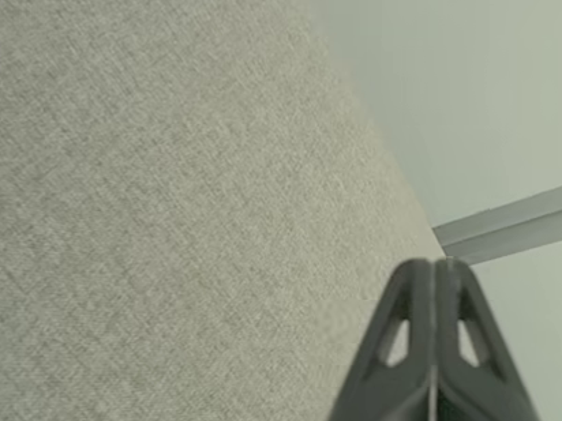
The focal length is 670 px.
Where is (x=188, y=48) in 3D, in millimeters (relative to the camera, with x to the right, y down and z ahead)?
(-34, -63, 270)

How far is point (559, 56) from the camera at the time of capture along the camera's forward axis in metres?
0.644

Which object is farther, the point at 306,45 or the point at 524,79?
the point at 524,79

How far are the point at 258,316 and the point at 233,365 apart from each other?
2.5 cm

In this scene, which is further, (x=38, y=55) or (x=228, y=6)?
(x=228, y=6)

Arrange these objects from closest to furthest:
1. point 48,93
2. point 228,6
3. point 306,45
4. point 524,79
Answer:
1. point 48,93
2. point 228,6
3. point 306,45
4. point 524,79

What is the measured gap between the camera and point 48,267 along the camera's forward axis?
7.40 inches

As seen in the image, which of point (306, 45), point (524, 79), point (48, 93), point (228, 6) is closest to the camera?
point (48, 93)

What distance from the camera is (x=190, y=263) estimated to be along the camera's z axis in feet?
0.755

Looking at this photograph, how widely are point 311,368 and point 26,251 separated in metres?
0.124

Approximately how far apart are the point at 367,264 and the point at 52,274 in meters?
0.179

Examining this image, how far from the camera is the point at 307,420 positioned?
25.3cm

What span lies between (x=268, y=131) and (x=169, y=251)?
0.092 m

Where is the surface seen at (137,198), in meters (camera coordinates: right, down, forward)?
(-0.044, -0.004, 0.221)

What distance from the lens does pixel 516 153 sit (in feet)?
2.319

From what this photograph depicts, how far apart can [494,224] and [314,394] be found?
0.555 m

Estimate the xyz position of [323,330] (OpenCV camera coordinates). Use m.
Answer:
(0.019, 0.051, 0.282)

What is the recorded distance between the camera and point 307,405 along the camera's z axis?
0.841 ft

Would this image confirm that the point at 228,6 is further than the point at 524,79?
No

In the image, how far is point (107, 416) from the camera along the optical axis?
0.188 metres

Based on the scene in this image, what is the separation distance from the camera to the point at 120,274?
20.7 cm

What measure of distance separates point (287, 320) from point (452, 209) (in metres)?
0.544

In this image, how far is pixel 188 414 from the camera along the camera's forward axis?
21.0 centimetres
